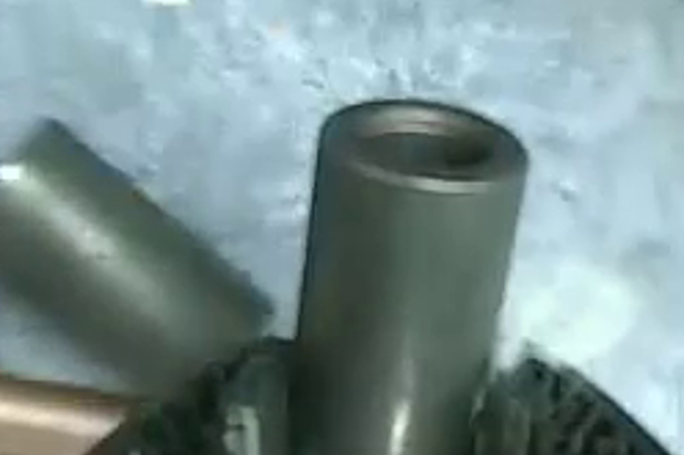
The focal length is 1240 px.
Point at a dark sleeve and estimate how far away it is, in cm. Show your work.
Position in the image: (404, 288)
Edge pixels: (297, 296), (496, 329)
Size in the image = sqrt((496 - 297)^2 + (329 - 296)^2) = 202 px
Physical size: about 1.8 cm
Distance = focal length * physical size / size in the image = 1240 * 1.8 / 202 = 11.0 cm
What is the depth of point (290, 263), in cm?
15.1
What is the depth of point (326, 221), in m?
0.107
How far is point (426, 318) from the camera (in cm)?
10.6
